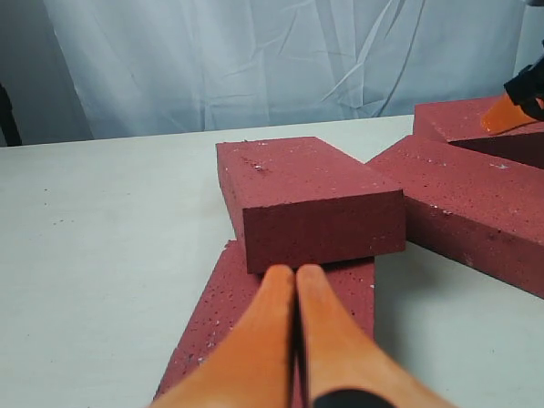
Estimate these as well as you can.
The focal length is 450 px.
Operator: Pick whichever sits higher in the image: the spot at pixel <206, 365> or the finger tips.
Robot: the finger tips
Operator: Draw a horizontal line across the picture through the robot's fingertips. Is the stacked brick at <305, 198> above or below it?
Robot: above
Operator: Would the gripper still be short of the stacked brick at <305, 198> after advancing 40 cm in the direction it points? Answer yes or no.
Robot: no
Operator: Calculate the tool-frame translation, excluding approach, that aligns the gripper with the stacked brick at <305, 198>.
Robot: right: 0.8 cm and down: 3.7 cm
